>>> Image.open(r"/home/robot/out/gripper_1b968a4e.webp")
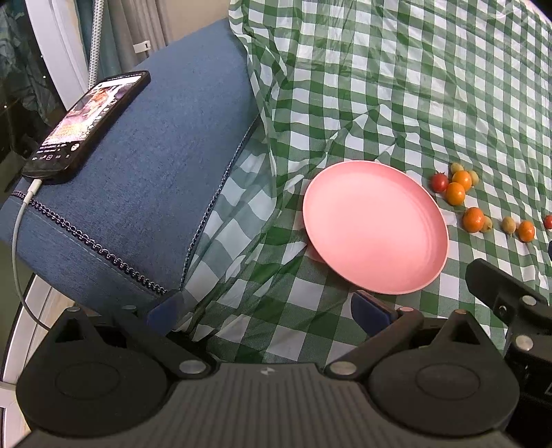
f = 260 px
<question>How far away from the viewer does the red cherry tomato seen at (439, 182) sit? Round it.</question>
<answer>34 cm</answer>
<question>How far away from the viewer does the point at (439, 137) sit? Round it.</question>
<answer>42 cm</answer>
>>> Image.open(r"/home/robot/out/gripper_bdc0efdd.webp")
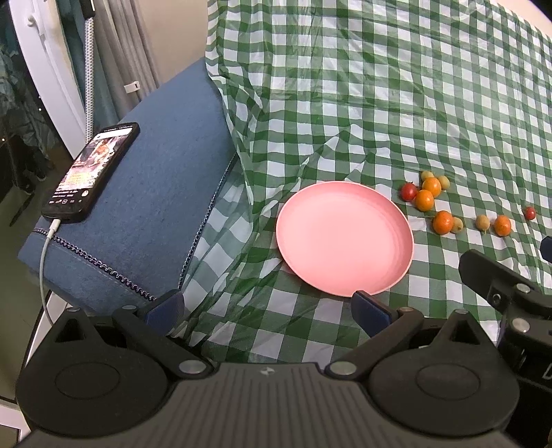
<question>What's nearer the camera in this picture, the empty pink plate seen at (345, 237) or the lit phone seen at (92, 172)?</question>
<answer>the lit phone</answer>
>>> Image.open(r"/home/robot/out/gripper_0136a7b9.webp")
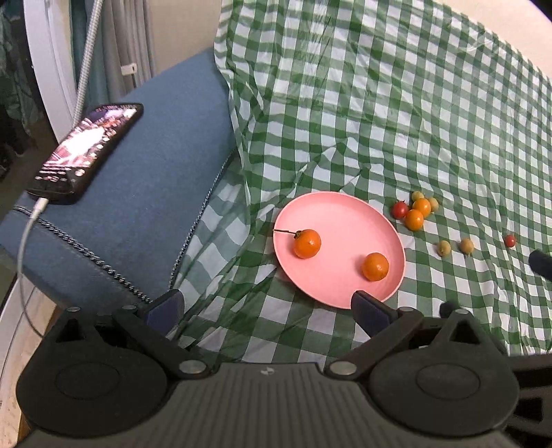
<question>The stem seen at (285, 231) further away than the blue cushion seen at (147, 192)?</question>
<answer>yes</answer>
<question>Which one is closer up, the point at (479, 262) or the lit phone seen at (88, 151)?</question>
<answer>the lit phone seen at (88, 151)</answer>
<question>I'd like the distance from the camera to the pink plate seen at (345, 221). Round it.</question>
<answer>39 cm</answer>
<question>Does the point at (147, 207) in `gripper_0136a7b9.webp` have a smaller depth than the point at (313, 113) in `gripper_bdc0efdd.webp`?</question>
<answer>yes</answer>
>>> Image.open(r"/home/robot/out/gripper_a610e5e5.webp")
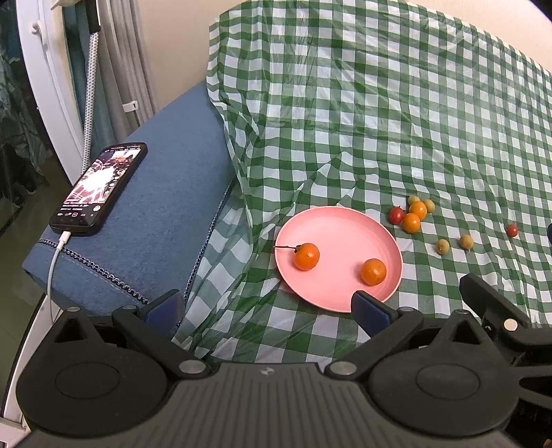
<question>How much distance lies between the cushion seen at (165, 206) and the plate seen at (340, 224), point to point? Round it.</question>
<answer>28 cm</answer>
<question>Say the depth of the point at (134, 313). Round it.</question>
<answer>9 cm</answer>
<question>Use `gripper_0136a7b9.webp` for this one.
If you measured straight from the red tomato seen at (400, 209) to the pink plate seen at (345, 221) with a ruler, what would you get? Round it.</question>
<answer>12 cm</answer>
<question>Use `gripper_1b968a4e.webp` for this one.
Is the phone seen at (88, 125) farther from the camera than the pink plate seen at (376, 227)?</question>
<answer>no</answer>
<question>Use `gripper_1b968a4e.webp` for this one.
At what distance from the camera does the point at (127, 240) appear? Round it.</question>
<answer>17 cm</answer>
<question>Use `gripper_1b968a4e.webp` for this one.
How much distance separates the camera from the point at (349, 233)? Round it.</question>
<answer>30 cm</answer>
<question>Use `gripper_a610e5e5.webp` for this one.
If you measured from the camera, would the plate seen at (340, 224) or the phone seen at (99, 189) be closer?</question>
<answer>the phone</answer>
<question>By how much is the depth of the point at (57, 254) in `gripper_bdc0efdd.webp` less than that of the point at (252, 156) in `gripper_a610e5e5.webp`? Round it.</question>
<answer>35 cm</answer>
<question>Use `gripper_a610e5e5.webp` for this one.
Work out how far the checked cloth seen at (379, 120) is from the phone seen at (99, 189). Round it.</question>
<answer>60 cm</answer>
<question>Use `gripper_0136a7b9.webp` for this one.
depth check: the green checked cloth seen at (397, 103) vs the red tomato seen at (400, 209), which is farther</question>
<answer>the green checked cloth</answer>
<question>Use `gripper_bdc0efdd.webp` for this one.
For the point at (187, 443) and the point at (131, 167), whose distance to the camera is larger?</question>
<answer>the point at (131, 167)</answer>
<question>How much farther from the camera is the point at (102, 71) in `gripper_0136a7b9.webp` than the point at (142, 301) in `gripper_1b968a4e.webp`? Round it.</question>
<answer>35 cm</answer>
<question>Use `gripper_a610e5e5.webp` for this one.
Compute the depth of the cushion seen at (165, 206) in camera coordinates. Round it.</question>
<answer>28 cm</answer>
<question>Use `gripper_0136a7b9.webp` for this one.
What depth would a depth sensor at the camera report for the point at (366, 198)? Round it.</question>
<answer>45 cm</answer>
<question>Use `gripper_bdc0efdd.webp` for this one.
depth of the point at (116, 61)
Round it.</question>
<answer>54 cm</answer>
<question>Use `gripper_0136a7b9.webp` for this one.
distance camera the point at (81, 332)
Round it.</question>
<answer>7 cm</answer>
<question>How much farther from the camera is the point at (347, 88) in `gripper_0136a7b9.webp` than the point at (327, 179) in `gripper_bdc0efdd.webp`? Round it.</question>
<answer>7 cm</answer>
